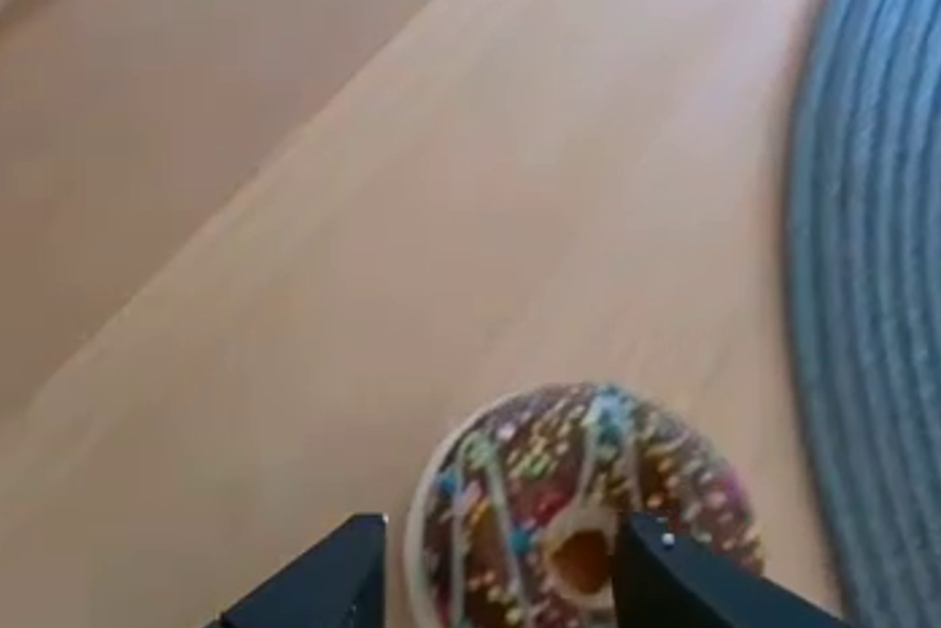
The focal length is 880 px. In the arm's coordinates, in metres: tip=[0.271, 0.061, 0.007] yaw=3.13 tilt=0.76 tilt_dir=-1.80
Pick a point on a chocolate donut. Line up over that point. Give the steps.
Chocolate donut: pixel (570, 456)
Spot straight below the gripper: (462, 566)
Gap right in the picture ≈ 0.015 m
Gap up in the picture ≈ 0.015 m
Picture right, in the arm's axes = (cos(yaw), sin(yaw)) = (cos(3.13), sin(3.13)) = (-1.000, 0.012)
Picture up, in the arm's axes = (-sin(yaw), cos(yaw)) = (-0.012, -1.000)
Move = gap right × picture right + gap up × picture up = 0.015 × (-1.000, 0.012) + 0.015 × (-0.012, -1.000) = (-0.015, -0.015) m
Goal = tip + move = (0.271, 0.061) + (-0.015, -0.015) = (0.256, 0.046) m
Length of the move = √((-0.015)² + (-0.015)²) = 0.021 m
Lined up to begin with (within 0.02 m)? 0.021 ≥ 0.02, so no
